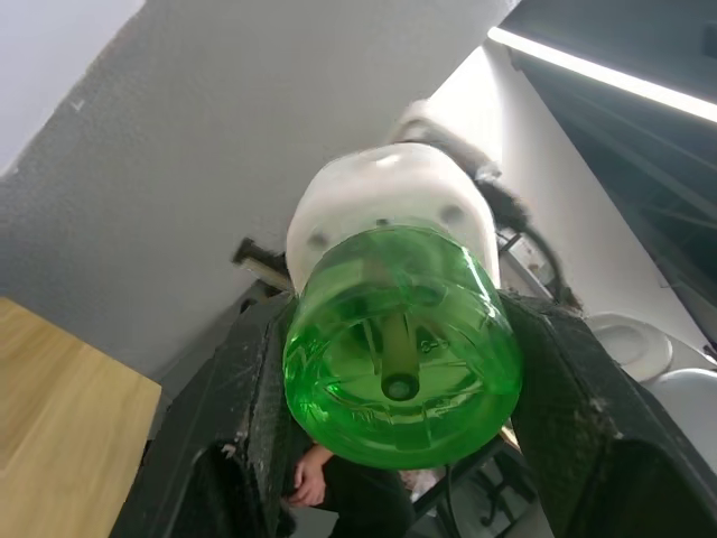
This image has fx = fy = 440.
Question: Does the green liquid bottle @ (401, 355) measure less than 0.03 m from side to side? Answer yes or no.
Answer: No.

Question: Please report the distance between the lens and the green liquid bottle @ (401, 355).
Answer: Its depth is about 0.078 m.

